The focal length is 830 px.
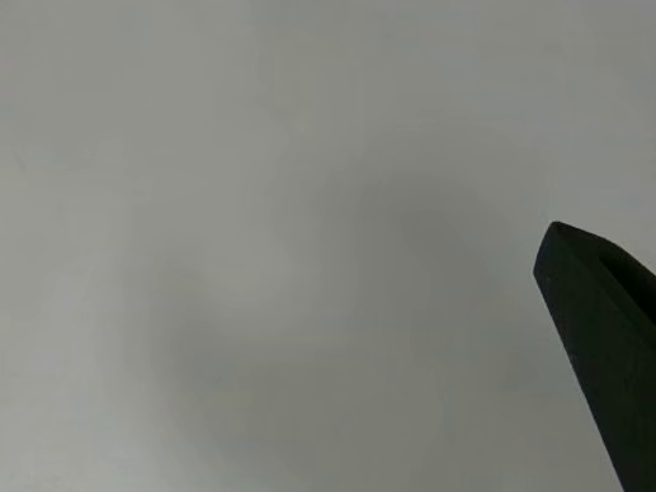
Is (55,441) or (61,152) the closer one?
(55,441)

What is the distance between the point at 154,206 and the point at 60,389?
0.07m

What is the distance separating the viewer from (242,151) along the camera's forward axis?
0.29m

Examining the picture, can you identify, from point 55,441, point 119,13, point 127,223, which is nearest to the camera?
point 55,441

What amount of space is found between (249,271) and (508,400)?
91 mm

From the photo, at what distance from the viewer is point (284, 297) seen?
0.897ft

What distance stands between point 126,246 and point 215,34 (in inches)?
3.28

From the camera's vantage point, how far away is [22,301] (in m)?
0.26

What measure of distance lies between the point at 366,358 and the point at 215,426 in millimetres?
53

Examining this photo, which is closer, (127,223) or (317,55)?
(127,223)

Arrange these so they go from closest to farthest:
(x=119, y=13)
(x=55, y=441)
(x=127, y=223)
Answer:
(x=55, y=441) → (x=127, y=223) → (x=119, y=13)

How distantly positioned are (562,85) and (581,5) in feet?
0.10

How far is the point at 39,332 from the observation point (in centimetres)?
26.1

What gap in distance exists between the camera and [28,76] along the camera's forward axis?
284 millimetres

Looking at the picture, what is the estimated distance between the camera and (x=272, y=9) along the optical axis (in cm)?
30.1

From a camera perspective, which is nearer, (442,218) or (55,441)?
(55,441)

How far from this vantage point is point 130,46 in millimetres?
291

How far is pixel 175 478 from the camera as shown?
25.4 cm

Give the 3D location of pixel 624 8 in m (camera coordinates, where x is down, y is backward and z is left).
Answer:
(-0.082, -0.315, -0.099)

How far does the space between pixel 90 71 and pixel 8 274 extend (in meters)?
0.08

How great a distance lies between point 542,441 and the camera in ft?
0.89

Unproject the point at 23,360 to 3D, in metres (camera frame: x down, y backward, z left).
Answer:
(0.038, -0.258, 0.100)

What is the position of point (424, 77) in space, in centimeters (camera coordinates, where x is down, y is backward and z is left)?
(-5.7, -30.0, -3.1)
